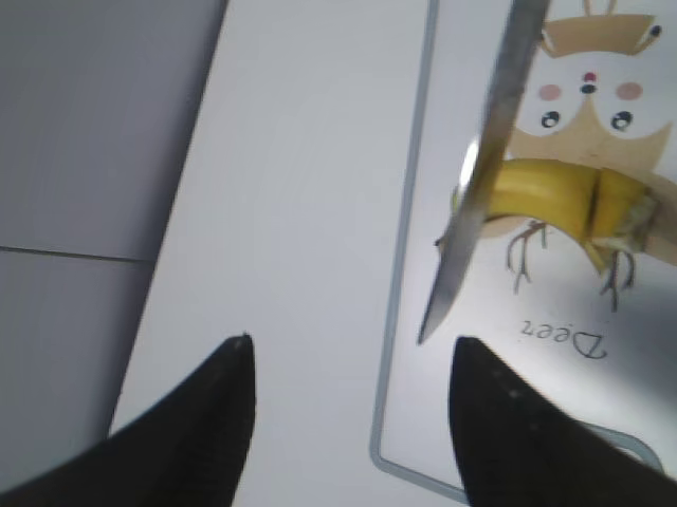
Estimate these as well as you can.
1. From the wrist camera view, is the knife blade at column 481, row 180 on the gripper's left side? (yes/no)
No.
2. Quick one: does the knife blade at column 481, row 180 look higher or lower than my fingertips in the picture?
Higher.
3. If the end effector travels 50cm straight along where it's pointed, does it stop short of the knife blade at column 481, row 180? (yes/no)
No.
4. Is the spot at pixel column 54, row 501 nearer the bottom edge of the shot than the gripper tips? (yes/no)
Yes.
